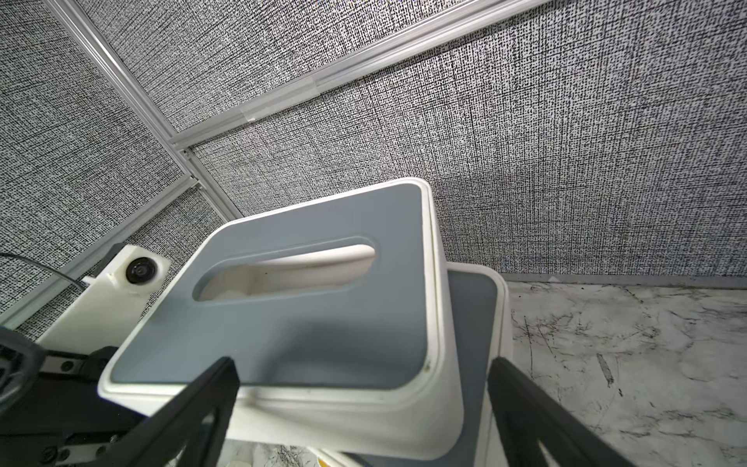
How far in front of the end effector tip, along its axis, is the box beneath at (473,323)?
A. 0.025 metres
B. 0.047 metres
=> B. 0.047 metres
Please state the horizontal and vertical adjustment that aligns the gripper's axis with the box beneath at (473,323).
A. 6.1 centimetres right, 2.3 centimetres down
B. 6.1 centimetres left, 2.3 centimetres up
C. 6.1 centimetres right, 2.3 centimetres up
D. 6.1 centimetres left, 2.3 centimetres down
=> A. 6.1 centimetres right, 2.3 centimetres down
